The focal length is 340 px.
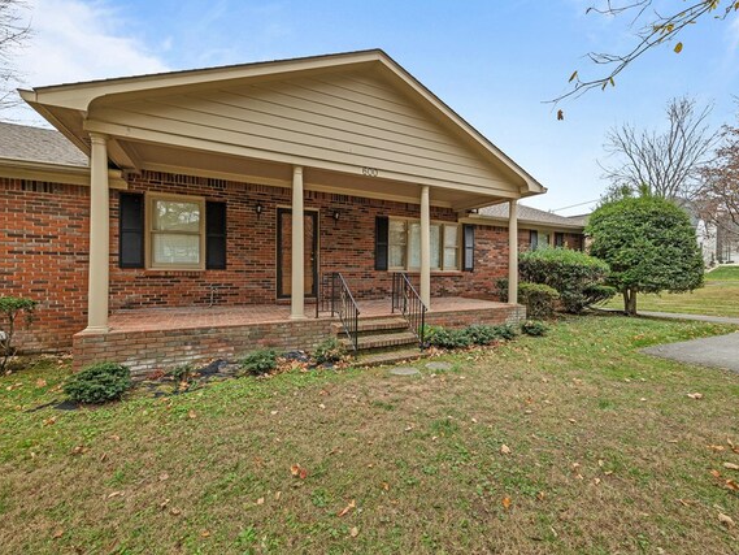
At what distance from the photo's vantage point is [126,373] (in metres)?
4.29

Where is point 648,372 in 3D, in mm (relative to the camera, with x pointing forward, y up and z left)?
(5122, -1420, -4197)

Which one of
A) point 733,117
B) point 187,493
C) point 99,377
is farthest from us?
point 733,117

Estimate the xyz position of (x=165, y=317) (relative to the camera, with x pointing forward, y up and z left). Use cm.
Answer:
(570, -66, 334)

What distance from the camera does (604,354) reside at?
6.13 metres

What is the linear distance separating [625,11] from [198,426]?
515 centimetres

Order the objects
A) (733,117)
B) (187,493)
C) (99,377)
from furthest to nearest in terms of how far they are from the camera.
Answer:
(733,117), (99,377), (187,493)

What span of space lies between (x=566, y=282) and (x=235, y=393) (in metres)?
9.00

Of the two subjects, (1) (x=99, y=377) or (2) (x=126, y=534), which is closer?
(2) (x=126, y=534)

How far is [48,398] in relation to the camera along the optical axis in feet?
13.2

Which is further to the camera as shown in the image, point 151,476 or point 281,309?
point 281,309

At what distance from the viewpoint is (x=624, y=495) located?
2.38m

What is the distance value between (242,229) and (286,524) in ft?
20.2

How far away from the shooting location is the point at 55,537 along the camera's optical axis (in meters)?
2.04

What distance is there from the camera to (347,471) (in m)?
2.67

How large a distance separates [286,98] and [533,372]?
19.0ft

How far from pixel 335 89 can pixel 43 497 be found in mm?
6257

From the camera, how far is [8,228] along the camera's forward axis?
5.68 meters

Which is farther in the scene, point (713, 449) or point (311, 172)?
point (311, 172)

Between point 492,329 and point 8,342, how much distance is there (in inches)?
311

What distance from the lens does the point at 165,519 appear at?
2.18 meters

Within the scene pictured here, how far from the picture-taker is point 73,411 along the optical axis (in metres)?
3.67

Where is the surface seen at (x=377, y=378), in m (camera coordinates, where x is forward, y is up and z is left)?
(4.77, -1.40, -0.11)
